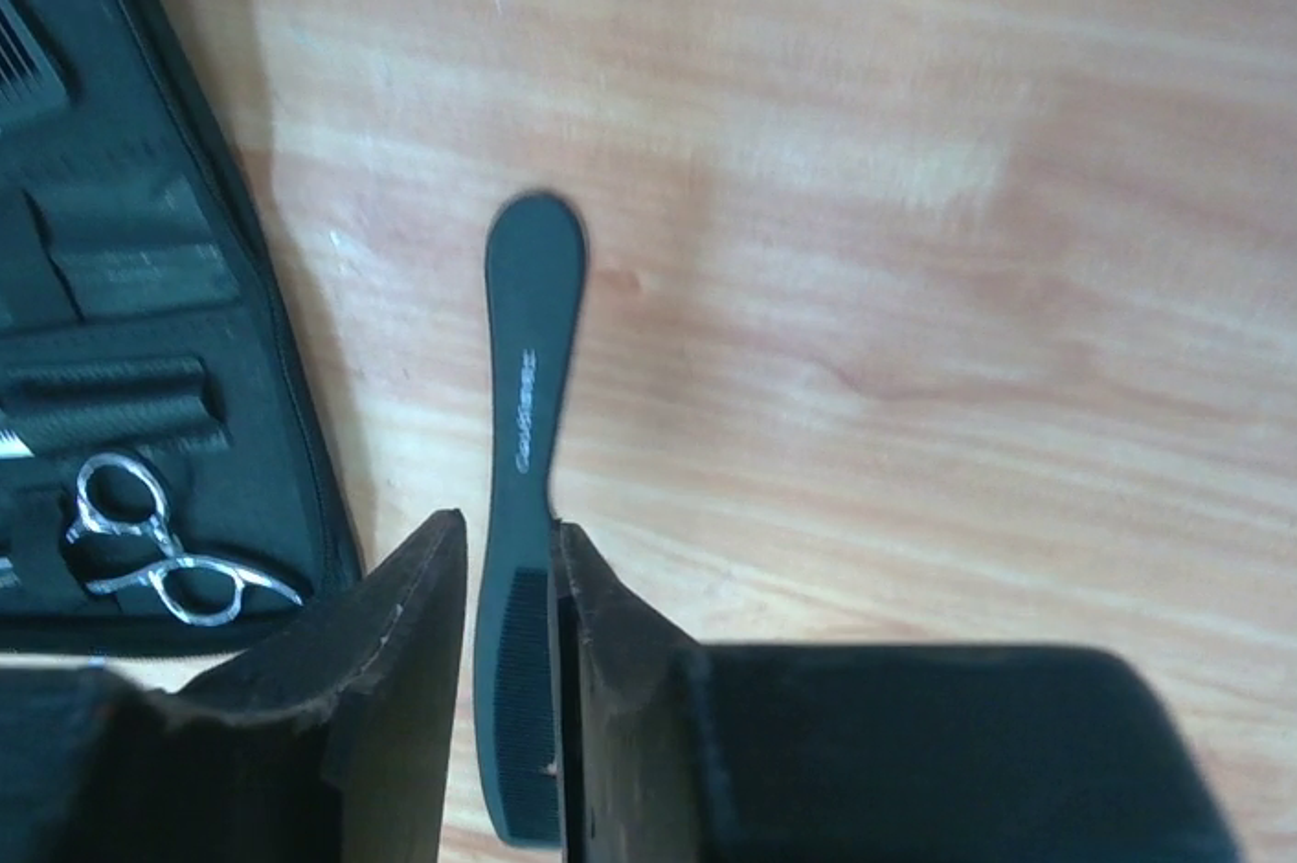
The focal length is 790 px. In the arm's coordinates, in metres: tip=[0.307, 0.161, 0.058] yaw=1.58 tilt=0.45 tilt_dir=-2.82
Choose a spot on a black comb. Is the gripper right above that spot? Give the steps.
Black comb: at (535, 256)
Going straight down, the gripper lands at: (539, 433)
Offset right in the picture: about -0.001 m
Offset up in the picture: about 0.042 m
Picture right, in the arm's axes = (cos(yaw), sin(yaw)) = (cos(1.58), sin(1.58)) = (-0.009, 1.000)
Picture up, in the arm's axes = (-sin(yaw), cos(yaw)) = (-1.000, -0.009)
Move = offset right * picture right + offset up * picture up = -0.001 * (-0.009, 1.000) + 0.042 * (-1.000, -0.009) = (-0.042, -0.001) m
New position = tip + move = (0.307, 0.161) + (-0.042, -0.001) = (0.265, 0.160) m
Distance to move = sqrt((-0.042)^2 + (-0.001)^2) = 0.042 m
Lined up (within 0.02 m)? 0.042 >= 0.02, so no
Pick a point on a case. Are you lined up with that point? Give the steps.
Case: at (21, 274)
Going straight down, the gripper lands at: (539, 433)
Offset right in the picture: about -0.122 m
Offset up in the picture: about 0.037 m
Picture right, in the arm's axes = (cos(yaw), sin(yaw)) = (cos(1.58), sin(1.58)) = (-0.009, 1.000)
Picture up, in the arm's axes = (-sin(yaw), cos(yaw)) = (-1.000, -0.009)
Move = offset right * picture right + offset up * picture up = -0.122 * (-0.009, 1.000) + 0.037 * (-1.000, -0.009) = (-0.036, -0.122) m
New position = tip + move = (0.307, 0.161) + (-0.036, -0.122) = (0.271, 0.039) m
Distance to move = sqrt((-0.036)^2 + (-0.122)^2) = 0.127 m
Lined up (within 0.02 m)? 0.127 >= 0.02, so no
